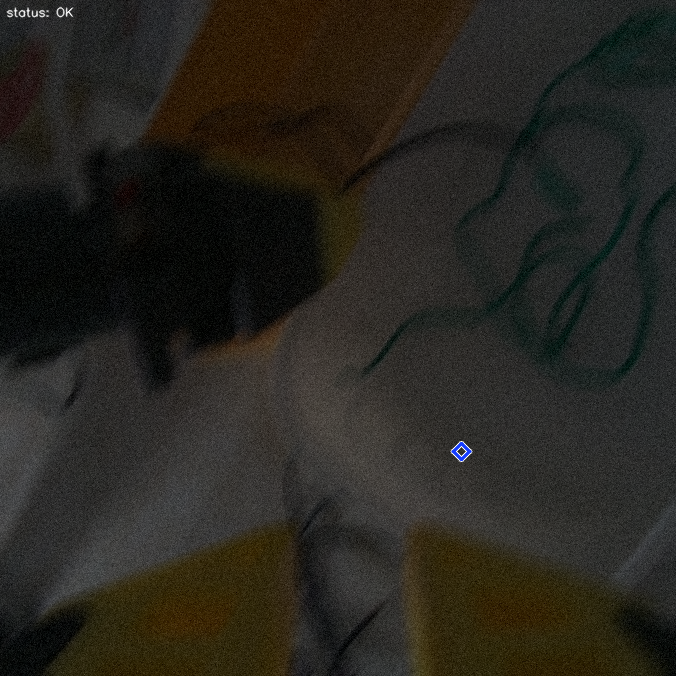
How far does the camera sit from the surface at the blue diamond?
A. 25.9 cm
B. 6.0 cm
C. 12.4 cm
A. 25.9 cm
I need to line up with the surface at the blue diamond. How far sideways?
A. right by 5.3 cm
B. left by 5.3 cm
A. right by 5.3 cm
